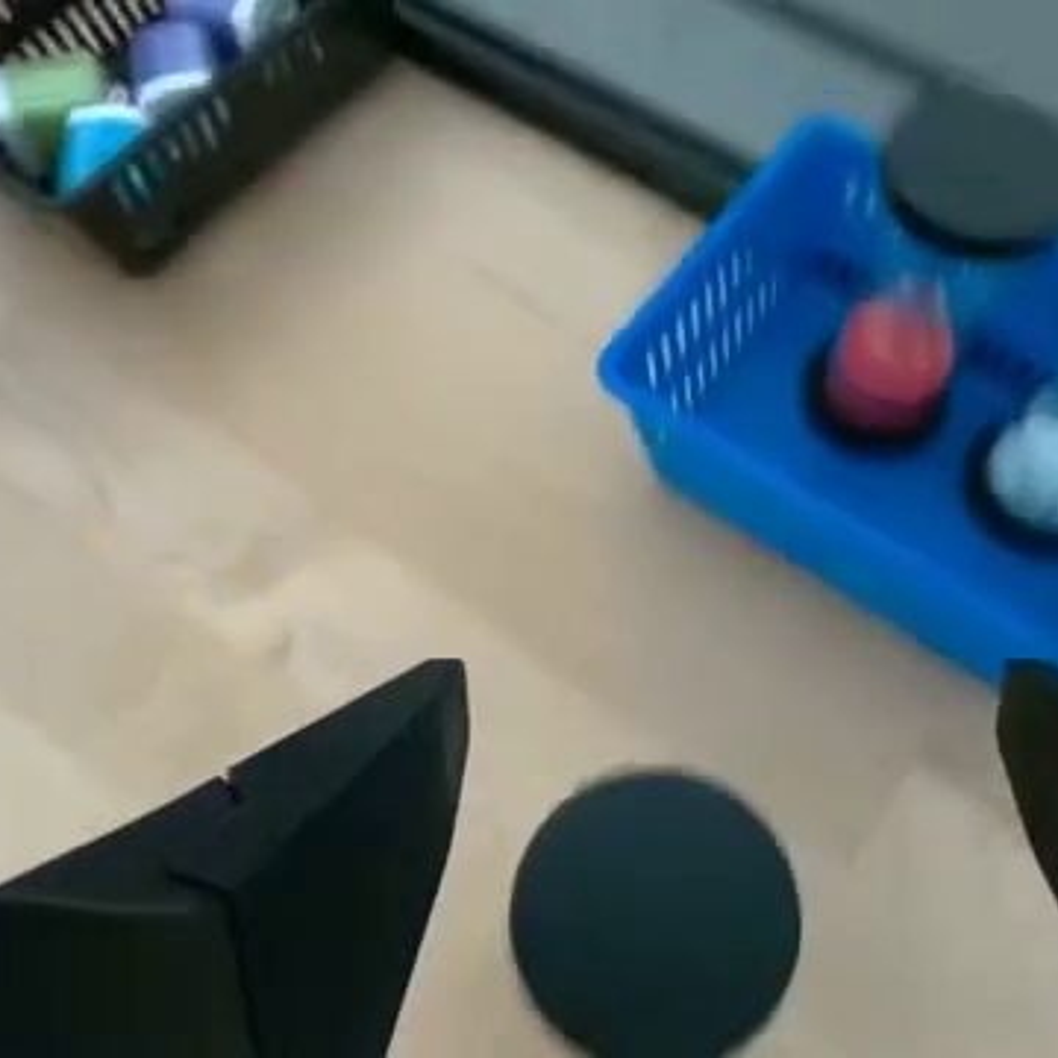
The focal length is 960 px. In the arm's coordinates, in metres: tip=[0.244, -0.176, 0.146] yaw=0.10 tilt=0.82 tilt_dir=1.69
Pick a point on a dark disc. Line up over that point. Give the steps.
Dark disc: pixel (656, 909)
Where the gripper would land: (713, 785)
Error right in the picture ≈ -0.009 m
Error up in the picture ≈ -0.019 m
Picture right, in the arm's axes = (cos(yaw), sin(yaw)) = (cos(0.10), sin(0.10)) = (0.995, 0.100)
Picture up, in the arm's axes = (-sin(yaw), cos(yaw)) = (-0.100, 0.995)
Move = error right · picture right + error up · picture up = -0.009 · (0.995, 0.100) + (-0.019) · (-0.100, 0.995) = (-0.007, -0.020) m
New position = tip + move = (0.244, -0.176) + (-0.007, -0.020) = (0.237, -0.196) m
Distance to move = √((-0.007)² + (-0.020)²) = 0.021 m
Already lined up (within 0.02 m)? 0.021 ≥ 0.02, so no
